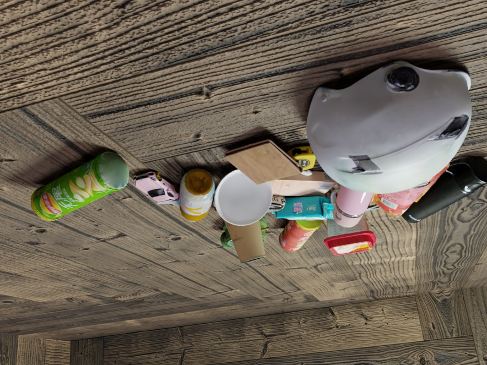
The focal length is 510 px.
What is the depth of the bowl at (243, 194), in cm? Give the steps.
Opposite edges: (214, 197), (272, 197)
True size across the line of sight ~ 11.8 cm
Apparent size = 272 - 214 = 58 px
Distance from the camera = focal length * true size / apparent size = 510 * 11.8 / 58 = 103.8 cm
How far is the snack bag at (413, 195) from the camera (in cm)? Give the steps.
Opposite edges: (373, 198), (448, 167)
True size across the line of sight ~ 17.5 cm
Apparent size = sqrt((448 - 373)**2 + (198 - 167)**2) = 81 px
Distance from the camera = focal length * true size / apparent size = 510 * 17.5 / 81 = 110.2 cm
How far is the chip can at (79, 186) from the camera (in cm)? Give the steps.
Opposite edges: (35, 213), (126, 163)
True size across the line of sight ~ 19.2 cm
Apparent size = sqrt((126 - 35)**2 + (213 - 163)**2) = 104 px
Distance from the camera = focal length * true size / apparent size = 510 * 19.2 / 104 = 94.2 cm
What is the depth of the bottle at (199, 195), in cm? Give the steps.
Opposite edges: (199, 168), (193, 221)
True size across the line of sight ~ 11.0 cm
Apparent size = sqrt((199 - 193)**2 + (221 - 168)**2) = 53 px
Distance from the camera = focal length * true size / apparent size = 510 * 11.0 / 53 = 105.8 cm
